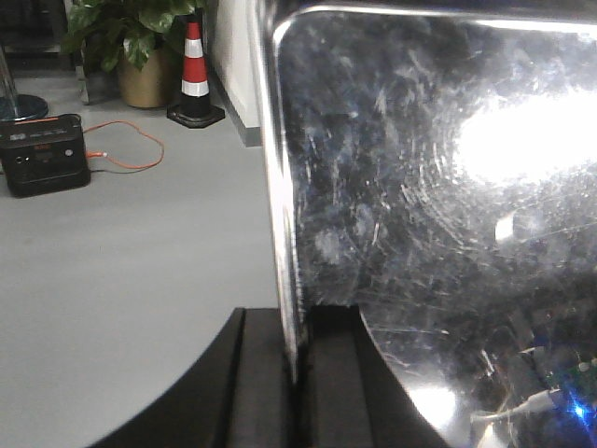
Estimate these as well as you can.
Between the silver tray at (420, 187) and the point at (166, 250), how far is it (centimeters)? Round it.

approx 165 centimeters

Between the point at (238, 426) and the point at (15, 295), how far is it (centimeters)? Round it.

approx 169 centimeters

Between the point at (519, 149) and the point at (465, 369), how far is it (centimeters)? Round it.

approx 8 centimeters

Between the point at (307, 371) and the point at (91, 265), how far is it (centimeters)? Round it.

approx 167 centimeters

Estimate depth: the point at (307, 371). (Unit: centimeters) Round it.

9 centimeters, roughly.

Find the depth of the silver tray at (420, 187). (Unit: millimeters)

That's 144 millimeters.

